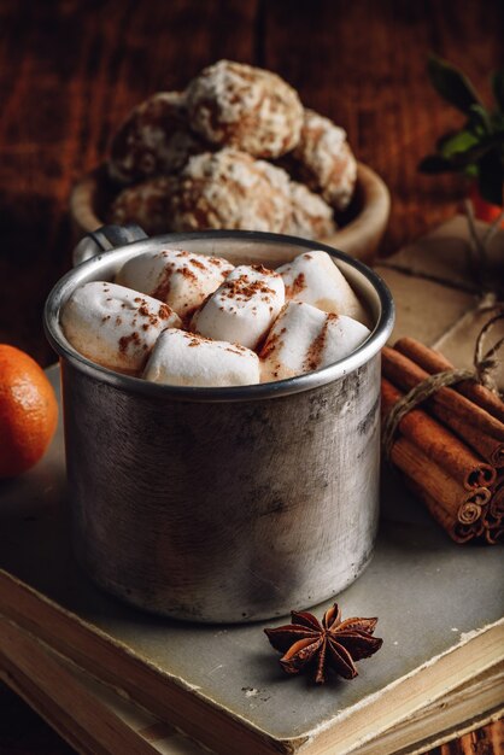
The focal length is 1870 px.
narrower than 4 cm, the marshmallow near (115, 325)?
=> yep
narrower than 20 cm, the metal mug?
=> yep
Along its longest axis, how long is the star anise?
=> In real life, the star anise is about 2.7 cm long.
